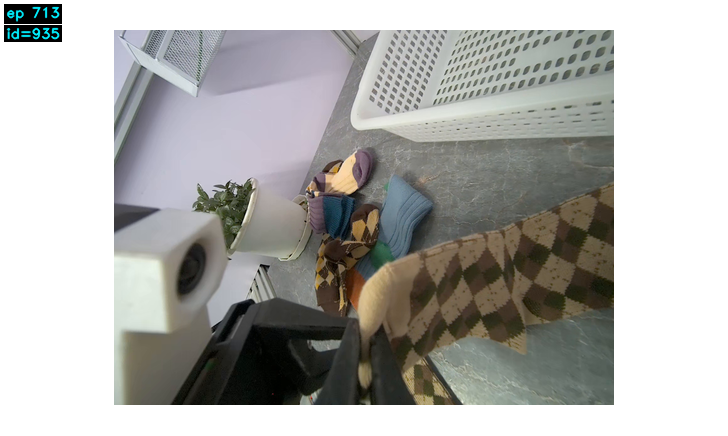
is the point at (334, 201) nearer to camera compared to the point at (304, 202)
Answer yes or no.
yes

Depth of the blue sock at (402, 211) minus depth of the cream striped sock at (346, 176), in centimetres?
-12.3 cm

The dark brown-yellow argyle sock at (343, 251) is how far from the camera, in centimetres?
29.0 cm

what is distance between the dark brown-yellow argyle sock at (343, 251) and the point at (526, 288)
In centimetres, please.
19.8 cm

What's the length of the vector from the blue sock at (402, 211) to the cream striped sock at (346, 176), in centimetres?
16.3 cm

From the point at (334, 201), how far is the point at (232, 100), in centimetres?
39.5 cm

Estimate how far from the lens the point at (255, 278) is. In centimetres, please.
66.4 cm

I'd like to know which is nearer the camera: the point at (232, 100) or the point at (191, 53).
the point at (191, 53)

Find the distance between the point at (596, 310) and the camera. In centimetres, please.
15.4 cm

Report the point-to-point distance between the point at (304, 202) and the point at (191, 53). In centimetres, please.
33.1 cm

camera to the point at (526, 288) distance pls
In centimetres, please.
17.6 cm

